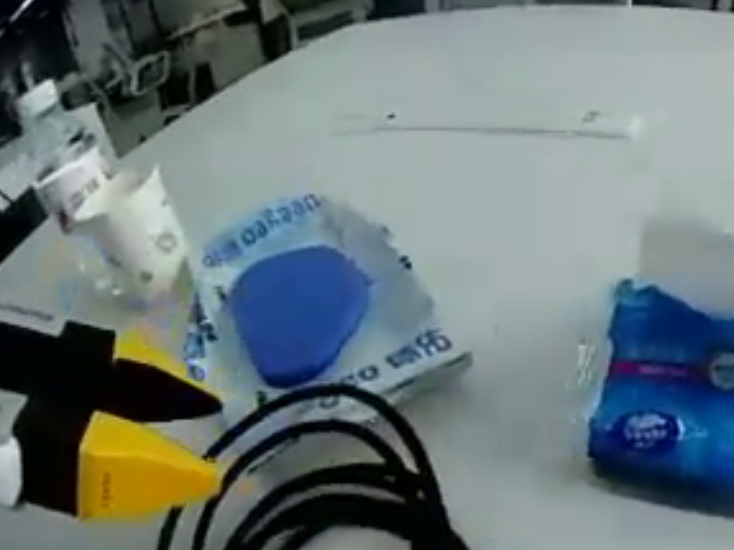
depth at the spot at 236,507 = 8.4in.
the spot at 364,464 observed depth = 7.8in.
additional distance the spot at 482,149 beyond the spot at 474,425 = 8.3in.
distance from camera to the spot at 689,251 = 5.8in.
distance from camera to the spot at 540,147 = 15.7in.
